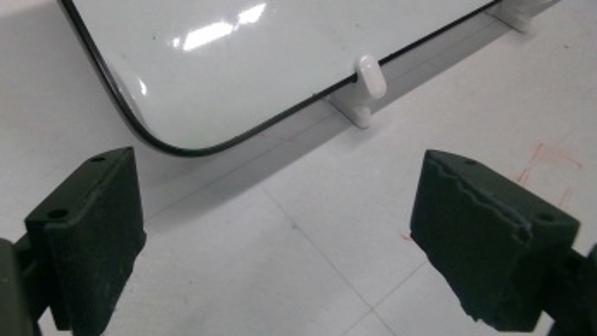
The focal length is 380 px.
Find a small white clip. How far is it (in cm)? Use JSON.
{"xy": [363, 92], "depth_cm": 19.3}
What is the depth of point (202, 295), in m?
0.158
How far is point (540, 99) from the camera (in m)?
0.240
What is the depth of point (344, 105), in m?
0.213
